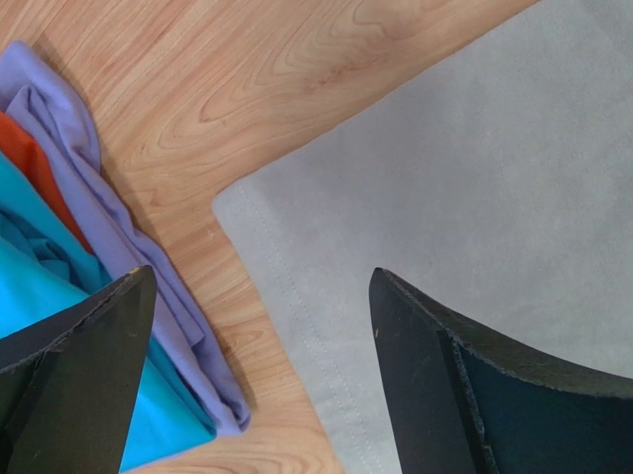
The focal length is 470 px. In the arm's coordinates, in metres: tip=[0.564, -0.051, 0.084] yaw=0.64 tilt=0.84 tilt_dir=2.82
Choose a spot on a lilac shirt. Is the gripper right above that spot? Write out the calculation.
Lilac shirt: at (31, 93)
Spot straight below the gripper: (343, 238)
Offset right in the image ≈ -0.176 m
Offset up in the image ≈ 0.064 m
Image right, in the arm's axes = (cos(yaw), sin(yaw)) = (cos(0.64), sin(0.64)) = (0.802, 0.597)
Image up, in the arm's axes = (-sin(yaw), cos(yaw)) = (-0.597, 0.802)
Move = offset right * image right + offset up * image up = -0.176 * (0.802, 0.597) + 0.064 * (-0.597, 0.802) = (-0.179, -0.054) m
New position = tip + move = (0.564, -0.051) + (-0.179, -0.054) = (0.385, -0.105) m
Length of the move = sqrt((-0.179)^2 + (-0.054)^2) = 0.187 m
Lined up (within 0.02 m)? 0.187 >= 0.02, so no
